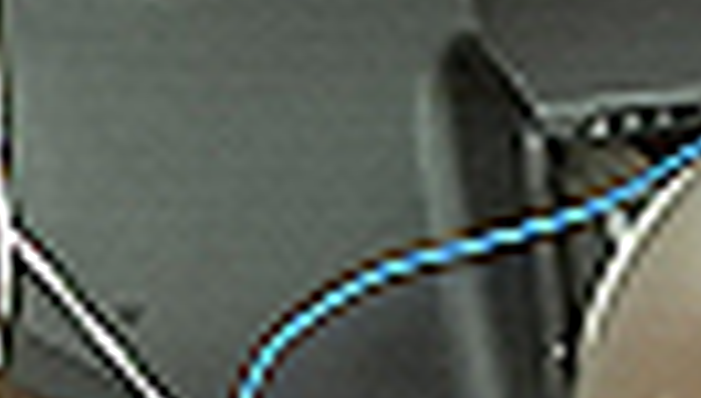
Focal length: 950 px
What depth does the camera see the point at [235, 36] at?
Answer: 42.5cm
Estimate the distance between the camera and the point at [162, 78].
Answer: 41.4cm
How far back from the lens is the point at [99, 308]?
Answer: 39.9cm
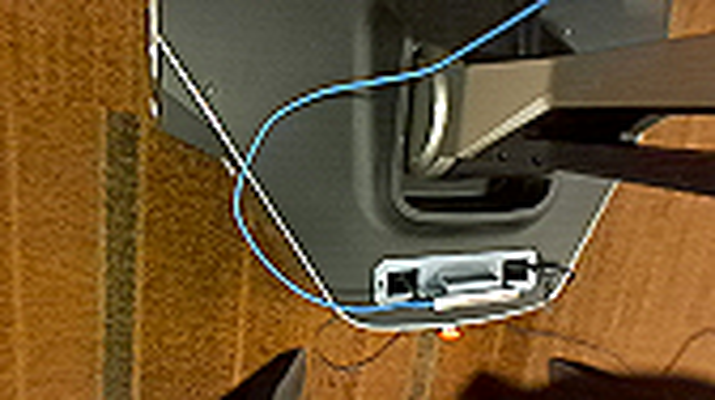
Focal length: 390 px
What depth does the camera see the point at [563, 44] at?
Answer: 46.3cm
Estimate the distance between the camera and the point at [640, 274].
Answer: 109.0cm
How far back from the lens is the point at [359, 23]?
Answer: 39.8cm
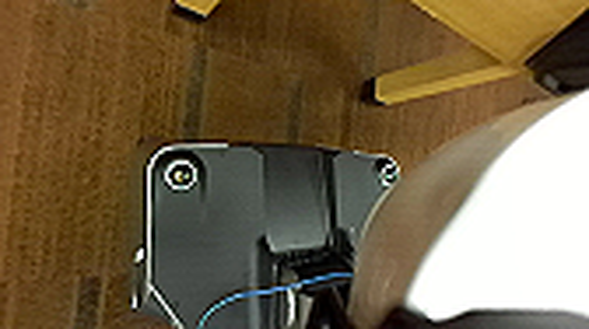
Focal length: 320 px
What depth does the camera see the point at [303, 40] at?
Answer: 106.3cm
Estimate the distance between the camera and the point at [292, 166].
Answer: 75.5cm
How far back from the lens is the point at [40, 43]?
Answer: 72.2cm
